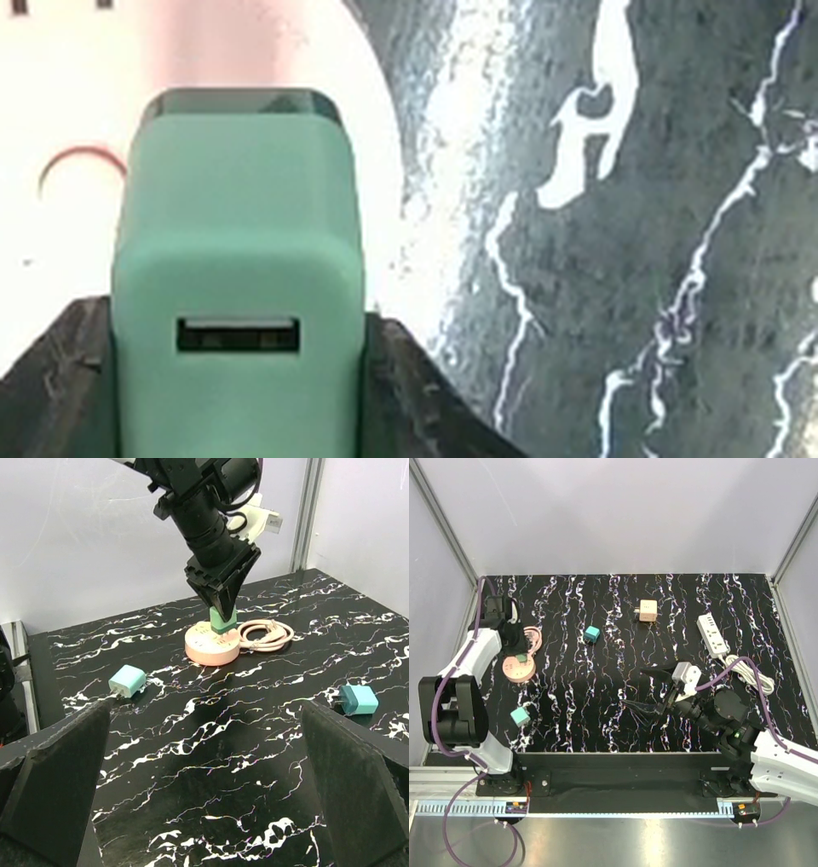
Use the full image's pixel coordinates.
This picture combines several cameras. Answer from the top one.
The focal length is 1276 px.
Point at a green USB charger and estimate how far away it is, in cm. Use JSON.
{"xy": [242, 267], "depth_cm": 12.7}
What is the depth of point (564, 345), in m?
0.243
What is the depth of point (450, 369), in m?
0.244
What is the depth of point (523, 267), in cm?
23.7
